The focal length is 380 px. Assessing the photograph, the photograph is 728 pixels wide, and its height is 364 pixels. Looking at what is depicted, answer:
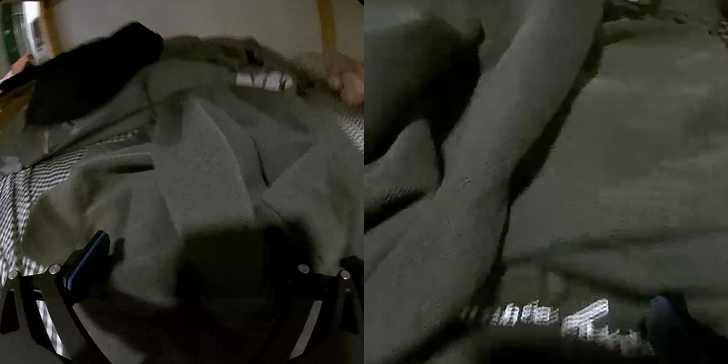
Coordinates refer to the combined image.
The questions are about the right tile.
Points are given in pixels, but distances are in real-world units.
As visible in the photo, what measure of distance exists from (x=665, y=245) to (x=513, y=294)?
63mm

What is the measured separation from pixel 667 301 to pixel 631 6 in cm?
37.5

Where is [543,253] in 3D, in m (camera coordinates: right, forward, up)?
(0.000, 0.141, -0.027)

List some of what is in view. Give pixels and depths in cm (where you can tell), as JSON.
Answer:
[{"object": "long sleeve", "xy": [491, 137]}, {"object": "white lettering", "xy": [553, 317], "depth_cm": 13.7}]

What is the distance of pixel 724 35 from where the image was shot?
16.70 inches

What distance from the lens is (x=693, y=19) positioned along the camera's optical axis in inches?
16.42

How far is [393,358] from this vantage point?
104 millimetres

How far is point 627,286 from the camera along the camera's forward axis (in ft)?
0.459

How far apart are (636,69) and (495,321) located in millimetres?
166

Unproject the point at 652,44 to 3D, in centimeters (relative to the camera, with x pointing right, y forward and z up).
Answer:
(7.7, 24.9, 9.6)

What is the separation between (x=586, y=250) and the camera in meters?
0.142

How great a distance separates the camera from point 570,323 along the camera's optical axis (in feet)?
0.447

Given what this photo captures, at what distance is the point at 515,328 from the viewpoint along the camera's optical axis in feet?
0.431

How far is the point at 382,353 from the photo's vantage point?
0.104m
